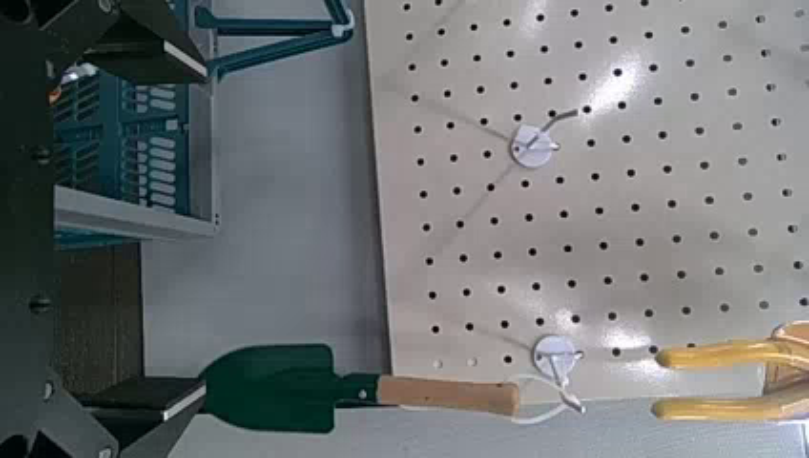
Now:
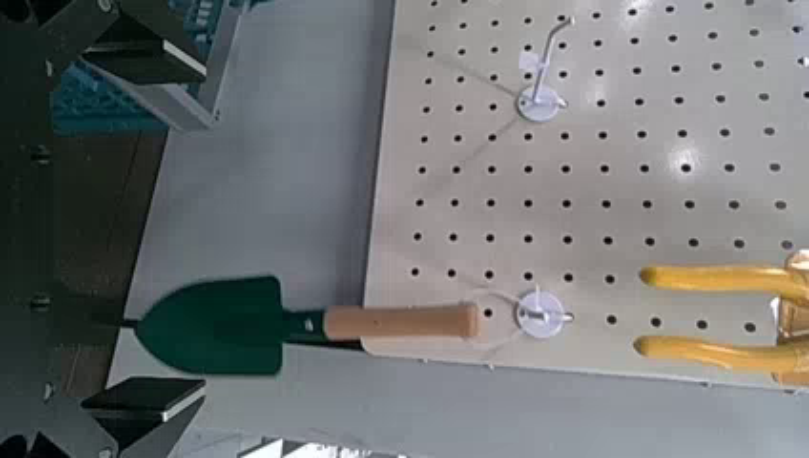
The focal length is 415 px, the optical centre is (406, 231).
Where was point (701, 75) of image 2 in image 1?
[681, 107]
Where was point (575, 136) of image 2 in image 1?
[569, 179]
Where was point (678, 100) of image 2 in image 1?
[662, 134]
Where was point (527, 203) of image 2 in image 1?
[531, 251]
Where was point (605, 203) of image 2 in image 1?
[603, 244]
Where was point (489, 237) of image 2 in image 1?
[500, 289]
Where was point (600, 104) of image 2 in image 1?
[590, 143]
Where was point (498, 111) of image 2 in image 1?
[493, 159]
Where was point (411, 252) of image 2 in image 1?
[428, 311]
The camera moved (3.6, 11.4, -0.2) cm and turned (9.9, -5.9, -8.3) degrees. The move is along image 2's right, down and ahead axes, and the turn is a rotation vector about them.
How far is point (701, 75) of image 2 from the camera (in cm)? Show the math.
Match in image 1: (681, 107)
Lens distortion: small
Without the rotation = (681, 107) rotated by (-9.9, 5.9, 8.3) degrees = (749, 221)
Disparity in y = 221 - 75 = 146 px
Pixels from centre = 221 - 231 = -10 px
Depth = (focal length · move down - pixels from centre · move ahead) / disparity = (415 · 11.4 - (-10) · (-0.2)) / 146 = (4731 - 2) / 146 = 4729 / 146 = 32.4 cm
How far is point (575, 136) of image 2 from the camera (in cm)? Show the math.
Match in image 1: (569, 179)
Lens distortion: small
Without the rotation = (569, 179) rotated by (-9.9, 5.9, 8.3) degrees = (621, 278)
Disparity in y = 278 - 136 = 142 px
Pixels from centre = 278 - 231 = 47 px
Depth = (focal length · move down - pixels from centre · move ahead) / disparity = (415 · 11.4 - 47 · (-0.2)) / 142 = (4731 - (-9.4)) / 142 = 4740.4 / 142 = 33.4 cm
